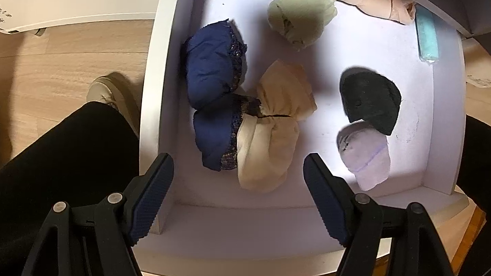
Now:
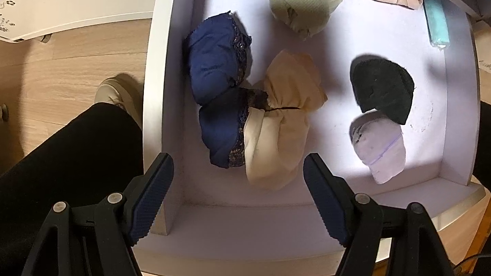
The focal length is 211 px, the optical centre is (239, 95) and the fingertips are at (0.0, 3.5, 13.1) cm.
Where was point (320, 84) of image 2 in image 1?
[311, 94]
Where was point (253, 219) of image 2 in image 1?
[242, 220]
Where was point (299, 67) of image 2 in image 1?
[292, 77]
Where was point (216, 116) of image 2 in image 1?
[210, 121]
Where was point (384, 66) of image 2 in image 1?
[372, 78]
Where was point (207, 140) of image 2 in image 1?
[201, 143]
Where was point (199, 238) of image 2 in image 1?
[191, 237]
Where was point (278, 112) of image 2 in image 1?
[270, 120]
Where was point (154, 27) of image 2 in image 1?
[156, 31]
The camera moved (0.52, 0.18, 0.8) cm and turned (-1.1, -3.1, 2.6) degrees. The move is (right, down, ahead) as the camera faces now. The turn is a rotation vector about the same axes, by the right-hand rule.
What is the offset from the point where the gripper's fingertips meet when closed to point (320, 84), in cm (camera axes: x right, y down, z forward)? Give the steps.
Match in image 1: (311, 94)
Lens distortion: small
Without the rotation = (311, 94) rotated by (1.1, 3.1, -2.6) degrees = (324, 86)
Disparity in x = 324 - 320 = 4 px, too small to triangulate
Estimated depth: about 18.7 cm
Right of the camera: about 7.5 cm
Down from the camera: about -1.0 cm
From the fingertips = (right, down, depth) - fingertips = (7.5, -1.0, 18.7) - (0.0, 3.5, 13.1) = (7.5, -4.5, 5.6) cm
Between the fingers? no
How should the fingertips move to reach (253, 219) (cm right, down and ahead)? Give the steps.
Match in image 1: (242, 220)
Lens distortion: too large to triangulate
Estimated depth: about 18.7 cm
Right of the camera: about 1.3 cm
Down from the camera: about 12.5 cm
From the fingertips = (right, down, depth) - fingertips = (1.3, 12.5, 18.7) - (0.0, 3.5, 13.1) = (1.3, 9.0, 5.6) cm
Between the fingers? no
